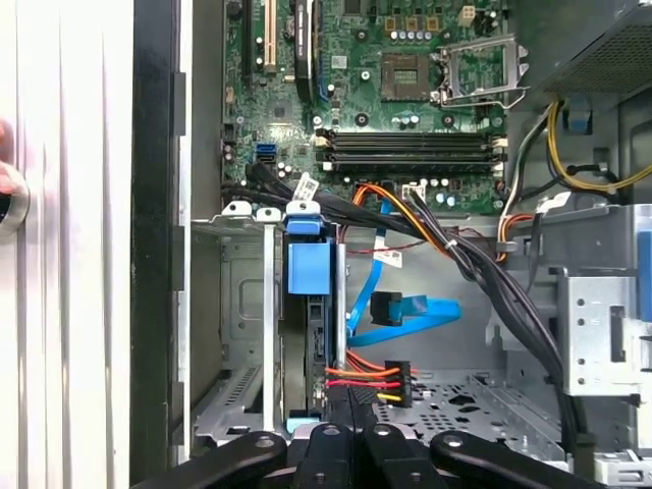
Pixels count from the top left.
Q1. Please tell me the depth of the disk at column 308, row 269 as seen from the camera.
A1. 20.8 cm

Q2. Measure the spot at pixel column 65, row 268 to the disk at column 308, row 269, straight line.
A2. 28.2 cm

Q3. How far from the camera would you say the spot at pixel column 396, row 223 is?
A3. 29.6 cm

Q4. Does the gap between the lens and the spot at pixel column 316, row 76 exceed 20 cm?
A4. yes

